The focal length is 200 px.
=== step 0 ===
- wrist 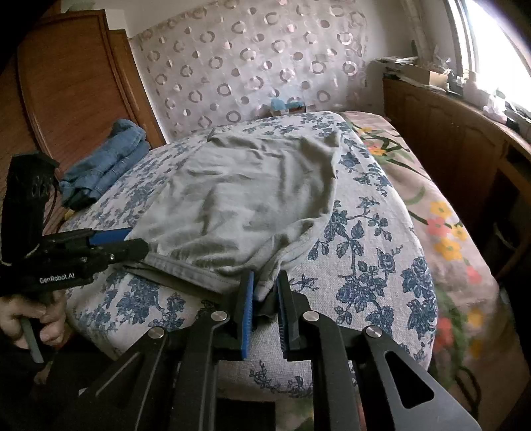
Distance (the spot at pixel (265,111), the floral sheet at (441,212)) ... 204 centimetres.
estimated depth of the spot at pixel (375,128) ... 110 centimetres.
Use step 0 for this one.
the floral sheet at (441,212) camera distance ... 48 centimetres.
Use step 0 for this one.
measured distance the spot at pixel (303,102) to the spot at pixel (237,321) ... 229 centimetres.
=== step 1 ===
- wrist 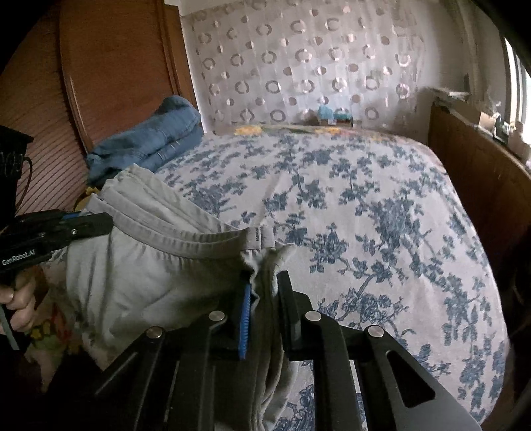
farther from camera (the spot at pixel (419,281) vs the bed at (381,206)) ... The bed at (381,206).
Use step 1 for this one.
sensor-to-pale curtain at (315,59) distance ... 146 centimetres.
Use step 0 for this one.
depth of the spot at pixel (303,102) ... 190 centimetres.
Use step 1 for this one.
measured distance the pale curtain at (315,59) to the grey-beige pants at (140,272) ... 212 centimetres.
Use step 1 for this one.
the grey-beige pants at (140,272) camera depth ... 15 centimetres.
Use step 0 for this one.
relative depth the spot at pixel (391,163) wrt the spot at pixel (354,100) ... -105 centimetres.
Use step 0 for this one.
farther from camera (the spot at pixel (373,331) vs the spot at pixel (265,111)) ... The spot at pixel (265,111).
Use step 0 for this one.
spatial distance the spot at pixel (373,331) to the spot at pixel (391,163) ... 88 centimetres.
